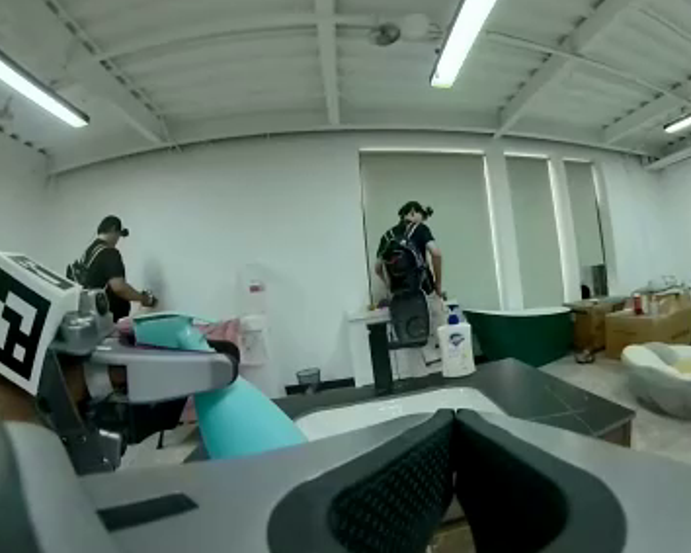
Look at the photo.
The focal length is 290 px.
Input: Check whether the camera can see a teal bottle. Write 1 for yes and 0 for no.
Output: 1
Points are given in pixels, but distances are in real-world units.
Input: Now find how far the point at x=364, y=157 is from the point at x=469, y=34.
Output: Straight line: 6.3 ft.
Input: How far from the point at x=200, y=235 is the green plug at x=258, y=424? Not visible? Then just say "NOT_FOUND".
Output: NOT_FOUND
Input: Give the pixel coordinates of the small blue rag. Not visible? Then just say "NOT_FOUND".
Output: NOT_FOUND
